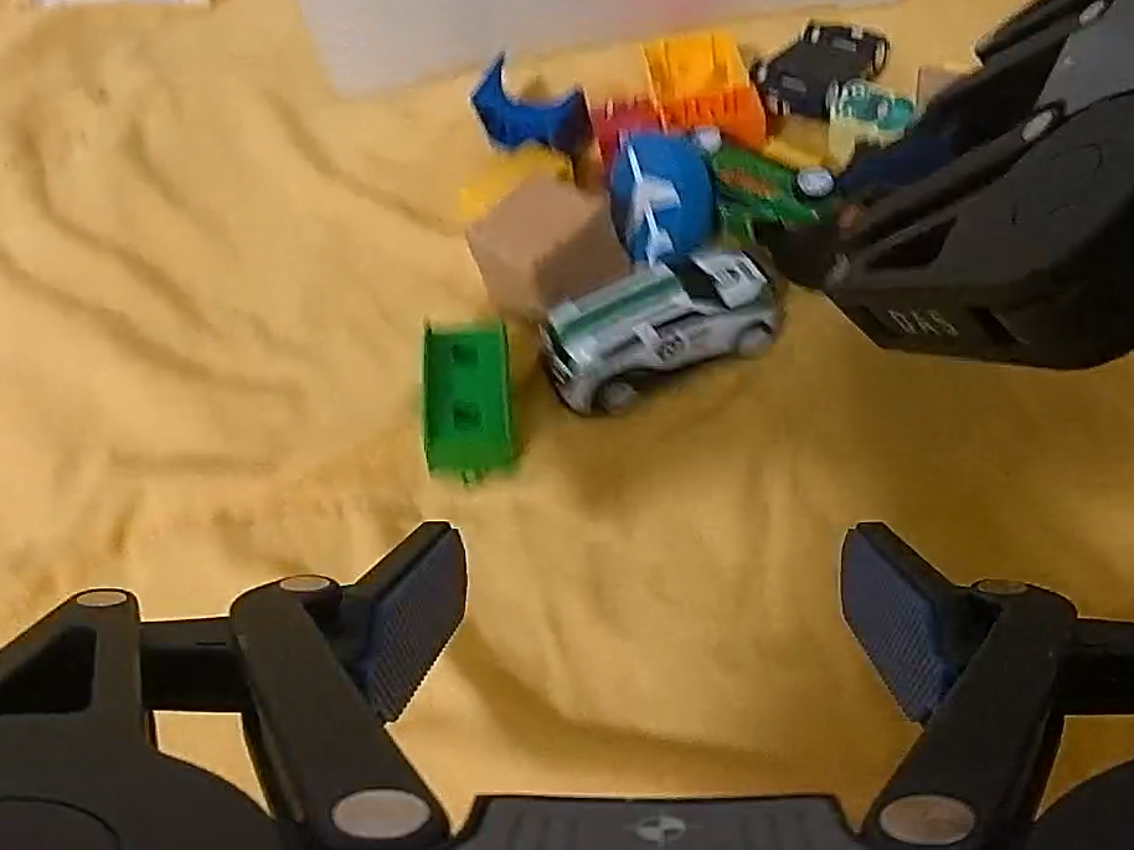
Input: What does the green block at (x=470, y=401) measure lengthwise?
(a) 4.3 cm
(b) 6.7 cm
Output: a
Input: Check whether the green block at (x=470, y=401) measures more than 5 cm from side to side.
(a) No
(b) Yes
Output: a
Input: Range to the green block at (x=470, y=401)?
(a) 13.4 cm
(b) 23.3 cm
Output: b
